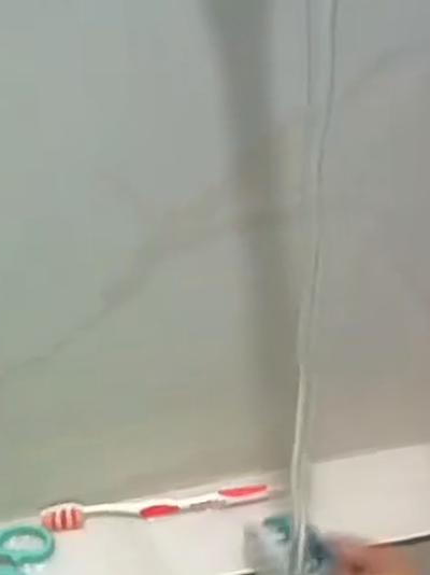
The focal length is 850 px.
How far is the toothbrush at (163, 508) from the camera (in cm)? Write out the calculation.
Edge pixels: (40, 519), (278, 493)
Real size parallel to the image plane ≈ 17.8 cm
Size in pixels = sqrt((278 - 40)^2 + (519 - 493)^2) = 239 px
Distance from the camera = focal length * real size / size in pixels = 850 * 17.8 / 239 = 63.3 cm
